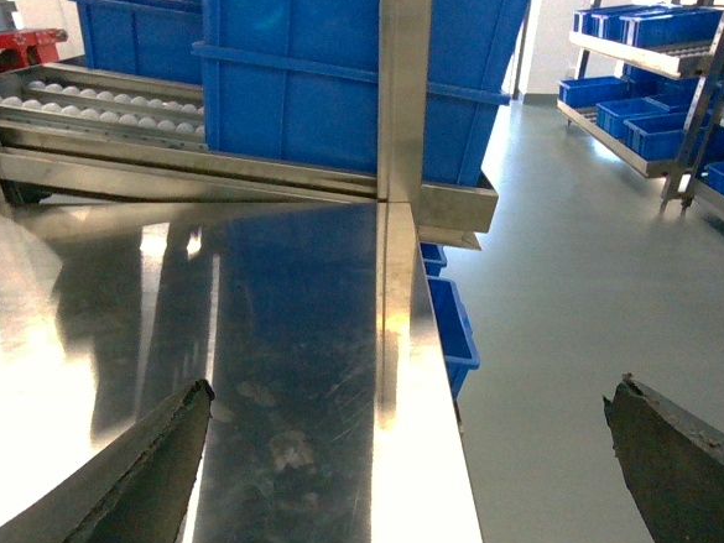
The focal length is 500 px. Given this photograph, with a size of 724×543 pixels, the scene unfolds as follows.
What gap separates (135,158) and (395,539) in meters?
0.701

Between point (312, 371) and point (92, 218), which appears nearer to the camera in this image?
point (312, 371)

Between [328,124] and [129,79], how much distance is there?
2.130ft

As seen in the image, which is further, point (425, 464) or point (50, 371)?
point (50, 371)

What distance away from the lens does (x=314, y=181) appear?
0.790 meters

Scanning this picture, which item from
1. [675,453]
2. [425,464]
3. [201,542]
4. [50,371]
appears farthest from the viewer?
[50,371]

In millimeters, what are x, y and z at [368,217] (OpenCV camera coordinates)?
(9, -77, 714)

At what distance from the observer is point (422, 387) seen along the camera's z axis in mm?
403

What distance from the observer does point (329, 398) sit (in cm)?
39.2

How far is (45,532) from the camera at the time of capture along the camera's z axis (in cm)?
6.4

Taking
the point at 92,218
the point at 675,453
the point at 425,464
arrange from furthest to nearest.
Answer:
1. the point at 92,218
2. the point at 425,464
3. the point at 675,453

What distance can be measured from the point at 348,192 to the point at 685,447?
737 mm

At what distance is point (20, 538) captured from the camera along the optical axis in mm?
63

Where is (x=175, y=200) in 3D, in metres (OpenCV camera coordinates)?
(-0.290, -0.109, 0.773)

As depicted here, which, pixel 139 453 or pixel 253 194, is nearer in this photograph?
pixel 139 453

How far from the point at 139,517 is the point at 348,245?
563 mm

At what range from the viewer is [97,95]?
1086mm

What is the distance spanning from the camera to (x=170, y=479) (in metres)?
0.086

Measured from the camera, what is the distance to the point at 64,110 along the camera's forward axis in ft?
3.170

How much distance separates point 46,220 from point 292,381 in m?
0.503

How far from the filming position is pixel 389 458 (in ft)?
1.118

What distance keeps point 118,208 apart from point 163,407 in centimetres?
72.7

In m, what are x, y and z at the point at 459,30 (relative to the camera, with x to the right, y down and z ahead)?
(0.140, -0.345, 0.715)
